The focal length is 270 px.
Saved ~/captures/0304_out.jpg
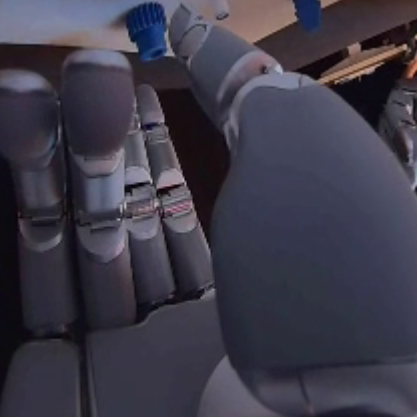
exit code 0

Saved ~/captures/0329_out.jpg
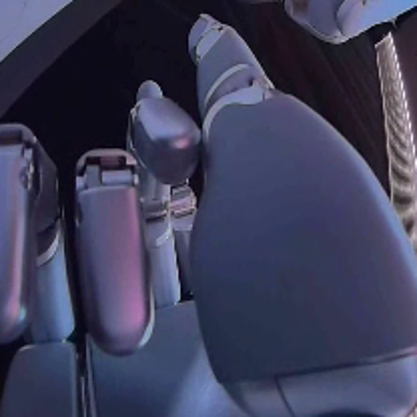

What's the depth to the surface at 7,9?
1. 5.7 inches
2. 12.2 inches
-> 1
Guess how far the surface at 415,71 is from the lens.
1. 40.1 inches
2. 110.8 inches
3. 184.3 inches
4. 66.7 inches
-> 4
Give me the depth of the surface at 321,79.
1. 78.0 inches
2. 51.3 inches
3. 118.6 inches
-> 2
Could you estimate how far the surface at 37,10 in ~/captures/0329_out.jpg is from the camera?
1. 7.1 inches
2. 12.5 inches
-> 1
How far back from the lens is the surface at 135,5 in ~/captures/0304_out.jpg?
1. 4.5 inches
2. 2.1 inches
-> 1
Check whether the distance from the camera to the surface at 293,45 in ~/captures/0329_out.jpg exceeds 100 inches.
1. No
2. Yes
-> 1
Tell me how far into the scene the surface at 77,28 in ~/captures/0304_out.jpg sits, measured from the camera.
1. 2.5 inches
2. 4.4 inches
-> 2
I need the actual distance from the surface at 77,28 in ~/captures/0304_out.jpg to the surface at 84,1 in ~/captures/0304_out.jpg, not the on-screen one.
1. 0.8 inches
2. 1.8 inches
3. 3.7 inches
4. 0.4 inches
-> 1
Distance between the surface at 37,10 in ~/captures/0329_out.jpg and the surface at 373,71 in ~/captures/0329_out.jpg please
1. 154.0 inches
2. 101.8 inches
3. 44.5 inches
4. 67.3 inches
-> 2
